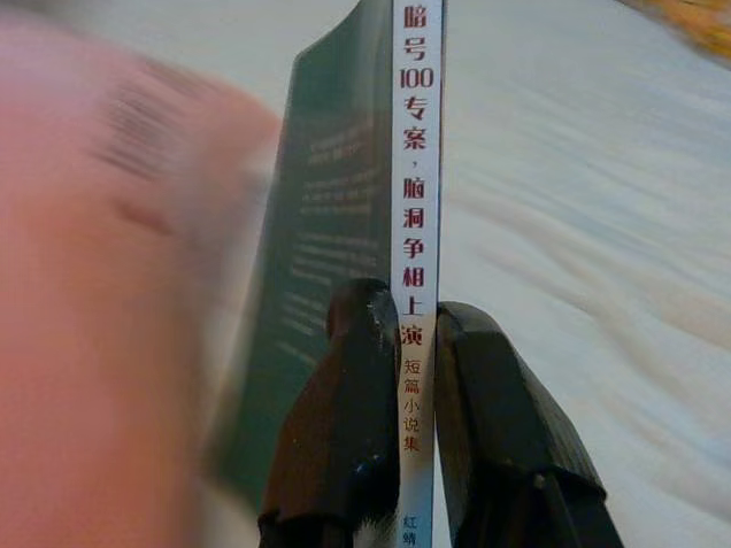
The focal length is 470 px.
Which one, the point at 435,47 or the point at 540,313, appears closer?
the point at 435,47

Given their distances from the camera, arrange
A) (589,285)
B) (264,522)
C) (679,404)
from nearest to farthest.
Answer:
(264,522)
(679,404)
(589,285)

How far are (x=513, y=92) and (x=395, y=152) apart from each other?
0.45 metres

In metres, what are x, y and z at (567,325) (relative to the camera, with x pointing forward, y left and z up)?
(0.282, -0.122, -0.031)

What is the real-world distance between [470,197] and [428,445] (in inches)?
11.47

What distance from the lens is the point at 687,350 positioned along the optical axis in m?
0.28

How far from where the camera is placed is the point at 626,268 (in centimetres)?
31.9

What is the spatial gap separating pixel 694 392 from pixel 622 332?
0.155ft

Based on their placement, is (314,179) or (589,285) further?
(589,285)

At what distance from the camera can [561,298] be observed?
296 mm

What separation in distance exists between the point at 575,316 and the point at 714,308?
97 mm

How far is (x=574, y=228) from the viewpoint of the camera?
0.34 m

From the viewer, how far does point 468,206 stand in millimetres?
352

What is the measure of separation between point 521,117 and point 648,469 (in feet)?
1.10

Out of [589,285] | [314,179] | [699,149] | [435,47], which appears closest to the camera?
[435,47]

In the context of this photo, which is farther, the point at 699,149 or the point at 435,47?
the point at 699,149

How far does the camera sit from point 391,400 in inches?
2.60

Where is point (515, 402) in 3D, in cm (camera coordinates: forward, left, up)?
(6.5, -2.1, -1.8)

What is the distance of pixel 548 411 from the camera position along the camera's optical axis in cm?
6.6

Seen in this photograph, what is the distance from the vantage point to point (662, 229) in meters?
0.35

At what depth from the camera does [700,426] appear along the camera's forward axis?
244mm

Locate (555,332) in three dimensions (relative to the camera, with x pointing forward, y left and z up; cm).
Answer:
(27.8, -11.3, -3.5)

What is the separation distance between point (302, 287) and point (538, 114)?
38.3cm
